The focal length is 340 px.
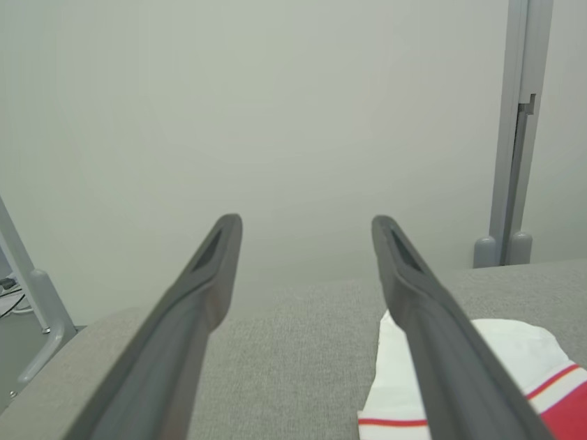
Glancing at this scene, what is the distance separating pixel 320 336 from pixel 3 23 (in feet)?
2.393

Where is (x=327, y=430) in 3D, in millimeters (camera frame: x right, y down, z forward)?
(24, 145, 240)

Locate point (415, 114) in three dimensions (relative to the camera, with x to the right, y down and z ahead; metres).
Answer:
(0.208, -0.180, 0.563)

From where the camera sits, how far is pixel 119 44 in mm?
572

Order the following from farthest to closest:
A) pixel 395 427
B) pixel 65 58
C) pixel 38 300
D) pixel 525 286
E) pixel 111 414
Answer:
1. pixel 38 300
2. pixel 65 58
3. pixel 525 286
4. pixel 395 427
5. pixel 111 414

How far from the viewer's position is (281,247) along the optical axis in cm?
71.7

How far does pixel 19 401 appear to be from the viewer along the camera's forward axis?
0.334 meters

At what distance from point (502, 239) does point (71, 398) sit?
28.33 inches

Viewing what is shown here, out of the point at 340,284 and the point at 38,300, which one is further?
the point at 38,300

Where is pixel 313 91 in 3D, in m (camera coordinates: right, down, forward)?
(0.034, -0.217, 0.567)

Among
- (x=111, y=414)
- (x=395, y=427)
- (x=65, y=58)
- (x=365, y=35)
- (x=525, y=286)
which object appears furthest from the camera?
(x=65, y=58)

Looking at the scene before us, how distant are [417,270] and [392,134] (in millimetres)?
543

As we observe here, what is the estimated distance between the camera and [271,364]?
305 mm

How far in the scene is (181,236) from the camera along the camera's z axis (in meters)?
0.734

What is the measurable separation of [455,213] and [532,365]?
17.23 inches

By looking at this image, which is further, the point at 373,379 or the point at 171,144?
the point at 171,144

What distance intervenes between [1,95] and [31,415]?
0.604 m

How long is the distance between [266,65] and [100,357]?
1.525ft

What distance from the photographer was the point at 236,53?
21.86 inches

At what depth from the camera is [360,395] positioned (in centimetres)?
25.9

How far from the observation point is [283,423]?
252 mm

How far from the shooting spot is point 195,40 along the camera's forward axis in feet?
1.818

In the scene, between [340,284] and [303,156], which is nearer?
[340,284]
